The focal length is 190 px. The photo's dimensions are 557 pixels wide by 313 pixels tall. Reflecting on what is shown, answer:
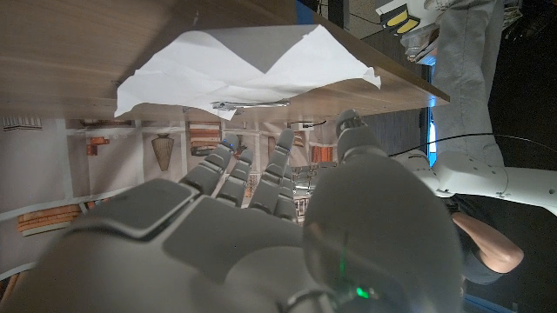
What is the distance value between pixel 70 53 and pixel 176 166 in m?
0.644

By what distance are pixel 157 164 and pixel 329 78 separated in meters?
0.716

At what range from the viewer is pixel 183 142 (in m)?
0.800

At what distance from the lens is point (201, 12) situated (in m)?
0.149

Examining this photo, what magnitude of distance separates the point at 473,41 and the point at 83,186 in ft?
6.042

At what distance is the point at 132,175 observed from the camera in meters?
0.702

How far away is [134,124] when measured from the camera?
2.279ft

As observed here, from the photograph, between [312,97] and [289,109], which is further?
[289,109]

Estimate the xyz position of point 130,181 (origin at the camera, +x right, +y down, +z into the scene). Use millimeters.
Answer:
(-546, 60, 699)

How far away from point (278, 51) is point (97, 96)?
1.332ft

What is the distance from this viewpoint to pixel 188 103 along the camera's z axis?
1.499ft

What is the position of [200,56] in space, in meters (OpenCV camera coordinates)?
(-0.089, -0.109, 0.212)

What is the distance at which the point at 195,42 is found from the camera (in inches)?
6.79

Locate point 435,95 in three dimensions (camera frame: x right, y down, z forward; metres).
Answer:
(0.460, -0.189, 0.580)

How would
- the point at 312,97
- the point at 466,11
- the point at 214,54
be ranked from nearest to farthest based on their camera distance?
1. the point at 214,54
2. the point at 312,97
3. the point at 466,11

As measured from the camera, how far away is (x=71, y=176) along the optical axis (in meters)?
0.607

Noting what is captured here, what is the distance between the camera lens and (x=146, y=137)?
0.720 m

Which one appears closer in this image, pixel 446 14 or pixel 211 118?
pixel 211 118

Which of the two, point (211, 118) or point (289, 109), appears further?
point (211, 118)

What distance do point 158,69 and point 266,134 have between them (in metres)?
0.834

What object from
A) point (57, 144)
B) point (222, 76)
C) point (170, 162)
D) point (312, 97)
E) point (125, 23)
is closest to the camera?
point (125, 23)

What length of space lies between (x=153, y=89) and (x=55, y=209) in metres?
0.590

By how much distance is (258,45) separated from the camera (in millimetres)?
131
